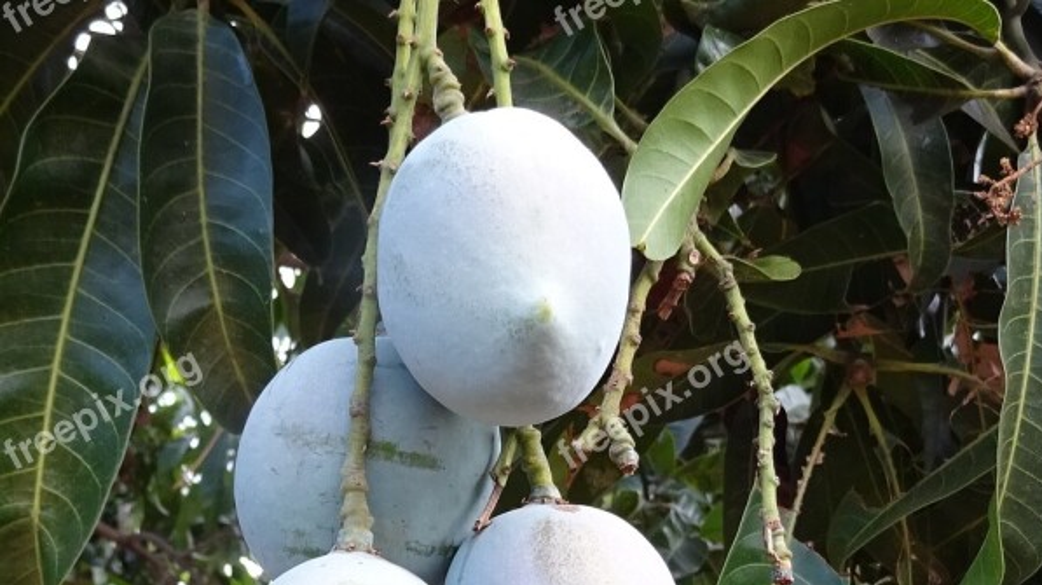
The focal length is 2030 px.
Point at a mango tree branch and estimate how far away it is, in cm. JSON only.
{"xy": [763, 406], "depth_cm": 73.3}
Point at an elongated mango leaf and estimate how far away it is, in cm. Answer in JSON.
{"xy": [1041, 390], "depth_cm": 80.7}
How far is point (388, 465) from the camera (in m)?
0.669
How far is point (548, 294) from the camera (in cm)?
62.0
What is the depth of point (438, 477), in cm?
67.8
